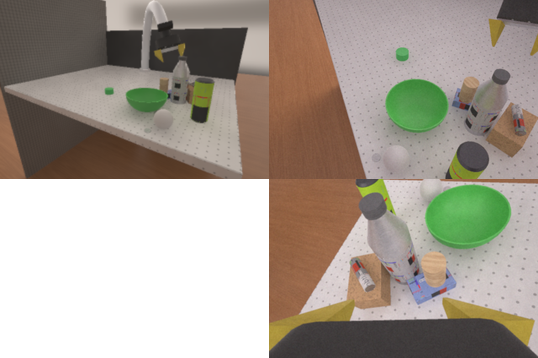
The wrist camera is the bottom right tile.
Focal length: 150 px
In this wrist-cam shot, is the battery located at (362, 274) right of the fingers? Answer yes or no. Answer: no
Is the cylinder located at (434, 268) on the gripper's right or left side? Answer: right
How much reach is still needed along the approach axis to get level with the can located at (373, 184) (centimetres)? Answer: 19.1 cm
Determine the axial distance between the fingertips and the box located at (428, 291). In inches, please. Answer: 4.9 in
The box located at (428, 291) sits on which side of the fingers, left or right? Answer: right
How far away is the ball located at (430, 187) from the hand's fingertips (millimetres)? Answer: 324 mm
